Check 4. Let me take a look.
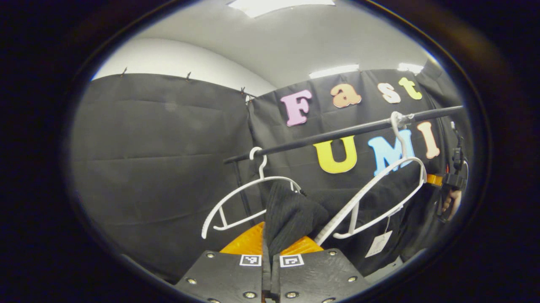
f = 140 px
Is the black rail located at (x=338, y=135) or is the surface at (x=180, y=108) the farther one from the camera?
surface at (x=180, y=108)
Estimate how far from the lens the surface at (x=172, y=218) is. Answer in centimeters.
50.1
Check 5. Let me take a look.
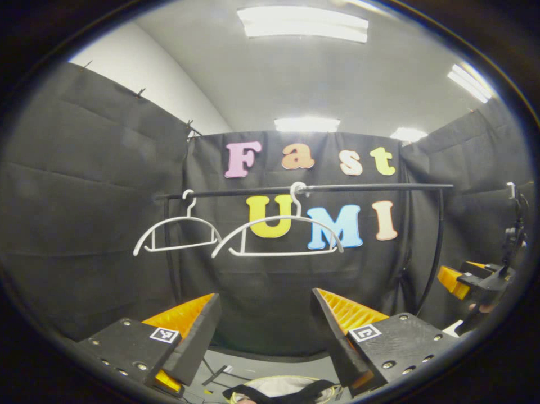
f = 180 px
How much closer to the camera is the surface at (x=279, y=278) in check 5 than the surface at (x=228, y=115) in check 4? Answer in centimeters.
43.3
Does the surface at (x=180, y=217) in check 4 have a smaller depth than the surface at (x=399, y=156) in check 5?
Yes
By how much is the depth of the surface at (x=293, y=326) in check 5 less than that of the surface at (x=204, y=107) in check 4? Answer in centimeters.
29.4
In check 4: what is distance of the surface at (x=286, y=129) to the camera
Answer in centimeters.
112.3
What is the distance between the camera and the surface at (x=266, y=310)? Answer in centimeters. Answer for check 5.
63.5
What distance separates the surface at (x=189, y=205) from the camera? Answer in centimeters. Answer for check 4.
60.9
